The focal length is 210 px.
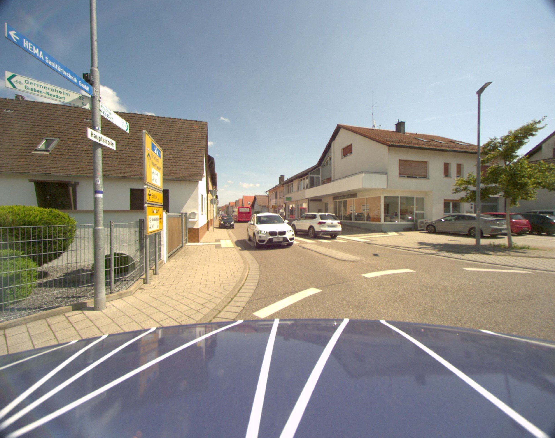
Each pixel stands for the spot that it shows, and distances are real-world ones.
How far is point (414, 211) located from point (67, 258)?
20.8 meters

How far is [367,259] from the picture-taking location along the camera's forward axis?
7.37m

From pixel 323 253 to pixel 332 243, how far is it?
3.34m

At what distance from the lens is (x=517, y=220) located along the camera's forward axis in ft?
43.4

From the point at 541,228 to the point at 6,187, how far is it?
29543mm

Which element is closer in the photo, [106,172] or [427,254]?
[427,254]

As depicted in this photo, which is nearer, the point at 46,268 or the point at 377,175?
the point at 46,268

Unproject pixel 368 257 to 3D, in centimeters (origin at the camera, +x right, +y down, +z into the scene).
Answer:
(345, 145, 781)

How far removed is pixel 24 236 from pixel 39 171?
8.28 m

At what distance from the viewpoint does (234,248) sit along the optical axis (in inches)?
403

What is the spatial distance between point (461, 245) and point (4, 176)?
20.8 m

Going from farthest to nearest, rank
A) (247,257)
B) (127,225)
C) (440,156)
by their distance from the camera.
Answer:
(440,156), (247,257), (127,225)

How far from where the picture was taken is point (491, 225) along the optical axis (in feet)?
39.5

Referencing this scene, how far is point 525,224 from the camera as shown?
523 inches

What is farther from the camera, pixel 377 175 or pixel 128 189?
pixel 377 175

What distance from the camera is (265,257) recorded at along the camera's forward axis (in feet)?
26.5

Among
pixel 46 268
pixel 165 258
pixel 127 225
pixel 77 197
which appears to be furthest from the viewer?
pixel 77 197

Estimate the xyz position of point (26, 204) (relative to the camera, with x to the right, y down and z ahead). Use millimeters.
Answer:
(-11268, -650, 9184)

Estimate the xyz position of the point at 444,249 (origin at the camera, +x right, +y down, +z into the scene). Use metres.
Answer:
(7.42, 1.37, 9.21)

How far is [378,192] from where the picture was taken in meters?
16.9

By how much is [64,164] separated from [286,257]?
457 inches

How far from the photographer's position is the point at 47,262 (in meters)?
4.46

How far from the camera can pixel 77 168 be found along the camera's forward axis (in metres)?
9.94
